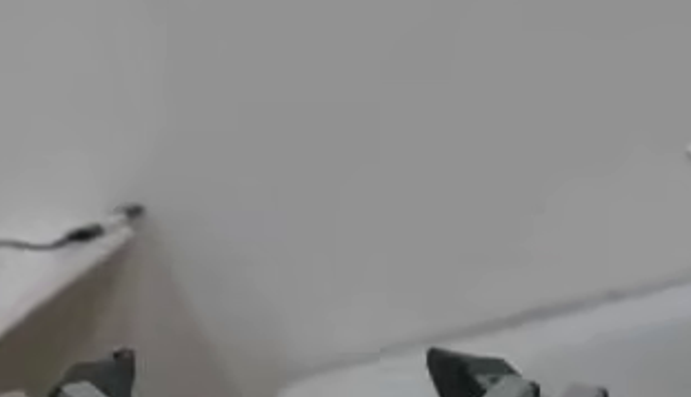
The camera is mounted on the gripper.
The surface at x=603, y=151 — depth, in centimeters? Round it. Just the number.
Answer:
68
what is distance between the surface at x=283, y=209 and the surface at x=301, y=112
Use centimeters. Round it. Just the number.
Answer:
10
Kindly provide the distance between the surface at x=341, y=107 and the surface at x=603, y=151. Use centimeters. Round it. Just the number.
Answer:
24
